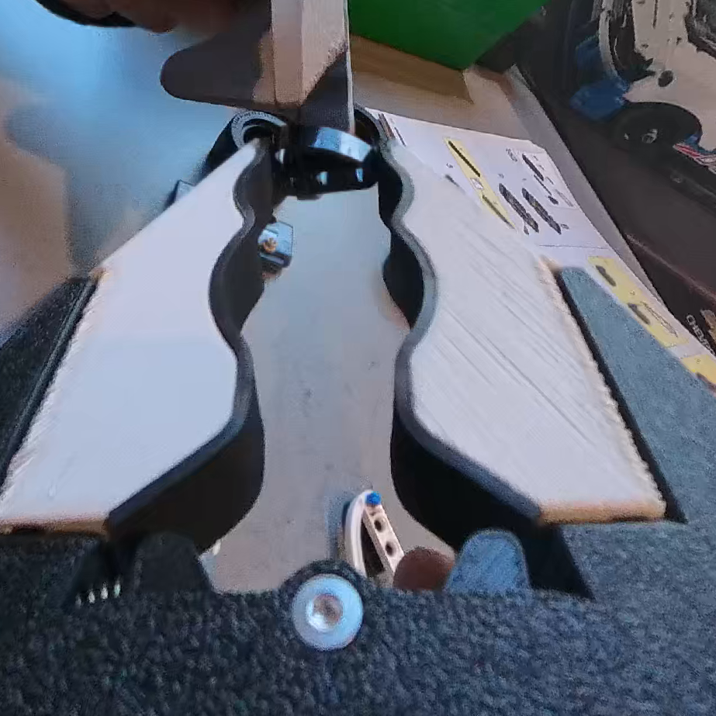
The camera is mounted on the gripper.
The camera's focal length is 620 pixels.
In this picture, how far from the camera is point (198, 305)? (Unit: m) Roughly is fine. Format: JSON Answer: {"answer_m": 0.09}
In this picture, how far from the camera is point (278, 600)? (Unit: m) Roughly is fine. Format: JSON Answer: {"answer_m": 0.06}
In this picture, how far from the camera is point (426, 451)? (Unit: m) Roughly is fine. Format: JSON Answer: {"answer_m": 0.07}
In this picture, how far from the camera is point (708, 84)? (Unit: m) Roughly is fine. Format: JSON Answer: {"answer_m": 0.45}
In this picture, how far from the camera is point (416, 706)? (Unit: m) Roughly is fine. Format: JSON Answer: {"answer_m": 0.05}
